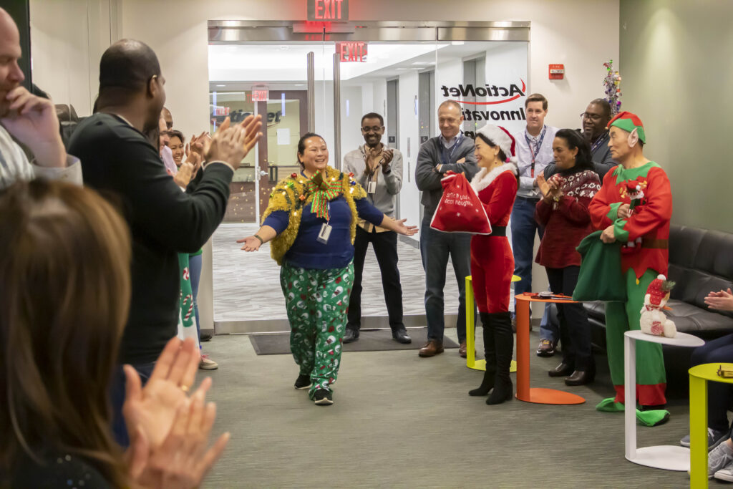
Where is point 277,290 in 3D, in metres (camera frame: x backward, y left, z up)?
(-7.44, 0.81, -0.42)

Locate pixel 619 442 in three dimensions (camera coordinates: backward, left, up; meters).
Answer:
(-4.21, -1.31, -1.02)

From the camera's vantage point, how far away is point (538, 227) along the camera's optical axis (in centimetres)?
673

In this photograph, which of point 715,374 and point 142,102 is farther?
point 715,374

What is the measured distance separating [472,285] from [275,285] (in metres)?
2.86

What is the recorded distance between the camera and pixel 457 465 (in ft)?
12.9

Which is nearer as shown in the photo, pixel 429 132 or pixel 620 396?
pixel 620 396

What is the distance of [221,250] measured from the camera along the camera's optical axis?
280 inches

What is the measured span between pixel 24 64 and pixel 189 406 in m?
2.34

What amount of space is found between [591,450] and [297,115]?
13.8 ft

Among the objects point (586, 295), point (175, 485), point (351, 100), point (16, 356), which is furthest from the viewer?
point (351, 100)

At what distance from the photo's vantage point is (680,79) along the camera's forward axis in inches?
249

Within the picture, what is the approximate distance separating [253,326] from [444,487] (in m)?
3.84

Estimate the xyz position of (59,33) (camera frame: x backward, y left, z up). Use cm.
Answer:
(-381, 144, 99)

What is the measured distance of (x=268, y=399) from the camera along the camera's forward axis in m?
5.16

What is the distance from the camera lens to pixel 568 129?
17.6 feet

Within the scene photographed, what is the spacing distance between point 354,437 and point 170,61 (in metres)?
3.95

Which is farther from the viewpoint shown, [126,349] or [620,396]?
[620,396]

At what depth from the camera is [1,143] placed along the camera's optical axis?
5.29ft

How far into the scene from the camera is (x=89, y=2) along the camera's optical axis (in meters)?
5.03

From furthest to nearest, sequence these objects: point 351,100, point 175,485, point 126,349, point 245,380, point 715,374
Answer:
point 351,100 → point 245,380 → point 715,374 → point 126,349 → point 175,485

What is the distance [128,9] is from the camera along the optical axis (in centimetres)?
685

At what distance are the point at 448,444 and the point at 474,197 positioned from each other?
58.2 inches
